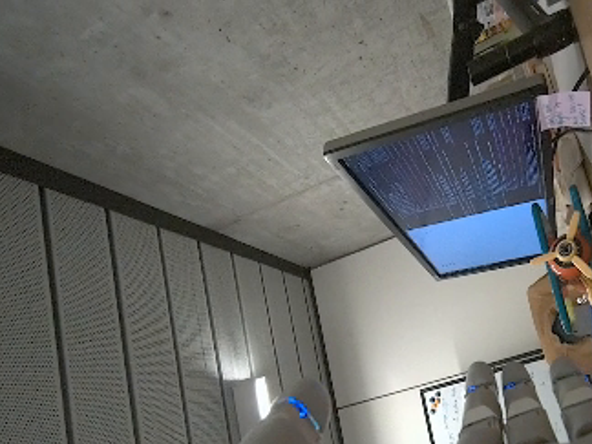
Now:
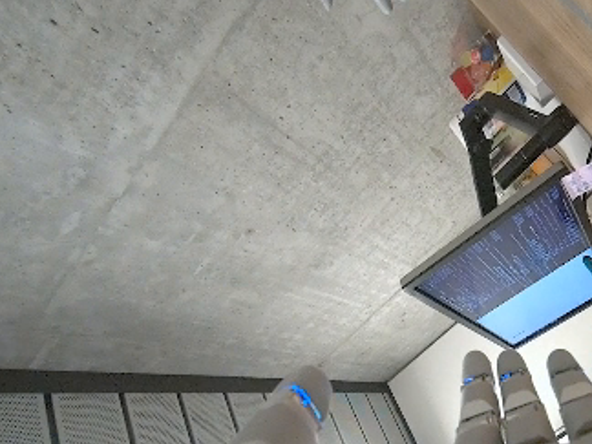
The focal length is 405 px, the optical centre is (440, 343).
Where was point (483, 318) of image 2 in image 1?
[413, 232]
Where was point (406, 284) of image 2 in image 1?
[331, 150]
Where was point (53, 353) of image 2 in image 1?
out of view
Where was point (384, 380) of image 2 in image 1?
[307, 266]
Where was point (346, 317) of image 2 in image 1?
[276, 178]
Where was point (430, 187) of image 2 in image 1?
[407, 64]
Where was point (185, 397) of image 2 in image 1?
[49, 194]
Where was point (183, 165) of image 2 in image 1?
out of view
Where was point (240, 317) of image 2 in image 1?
[139, 123]
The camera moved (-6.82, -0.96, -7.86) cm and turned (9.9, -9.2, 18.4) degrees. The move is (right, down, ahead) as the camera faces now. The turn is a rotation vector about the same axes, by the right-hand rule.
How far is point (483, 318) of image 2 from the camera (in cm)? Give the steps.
In image 1: (413, 232)
Lens distortion: small, but non-square pixels can throw off triangulation
Estimated depth ~ 104.6 cm
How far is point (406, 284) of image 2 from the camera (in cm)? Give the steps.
In image 1: (331, 150)
Lens distortion: small, but non-square pixels can throw off triangulation
Estimated depth ~ 82.4 cm
